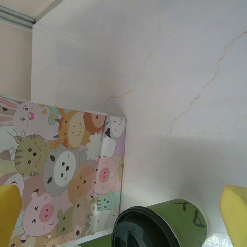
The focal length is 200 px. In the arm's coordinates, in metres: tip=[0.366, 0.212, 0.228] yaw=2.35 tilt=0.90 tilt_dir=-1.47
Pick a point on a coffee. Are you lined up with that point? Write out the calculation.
Coffee: pixel (162, 226)
Going straight down, the gripper lands at: (242, 158)
Gap right in the image ≈ -0.046 m
Gap up in the image ≈ -0.063 m
Image right, in the arm's axes = (cos(yaw), sin(yaw)) = (cos(2.35), sin(2.35)) = (-0.703, 0.711)
Image up, in the arm's axes = (-sin(yaw), cos(yaw)) = (-0.711, -0.703)
Move = gap right × image right + gap up × image up = -0.046 × (-0.703, 0.711) + (-0.063) × (-0.711, -0.703) = (0.077, 0.012) m
New position = tip + move = (0.366, 0.212) + (0.077, 0.012) = (0.443, 0.224) m
Length of the move = √(0.077² + 0.012²) = 0.078 m
Lined up (within 0.02 m)? 0.078 ≥ 0.02, so no
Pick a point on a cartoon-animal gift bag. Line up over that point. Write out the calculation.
Cartoon-animal gift bag: pixel (51, 164)
Going straight down, the gripper lands at: (242, 158)
Gap right in the image ≈ -0.184 m
Gap up in the image ≈ -0.012 m
Image right, in the arm's axes = (cos(yaw), sin(yaw)) = (cos(2.35), sin(2.35)) = (-0.703, 0.711)
Image up, in the arm's axes = (-sin(yaw), cos(yaw)) = (-0.711, -0.703)
Move = gap right × image right + gap up × image up = -0.184 × (-0.703, 0.711) + (-0.012) × (-0.711, -0.703) = (0.138, -0.122) m
New position = tip + move = (0.366, 0.212) + (0.138, -0.122) = (0.504, 0.090) m
Length of the move = √(0.138² + (-0.122)²) = 0.184 m
Lined up to begin with (within 0.02 m)? 0.184 ≥ 0.02, so no
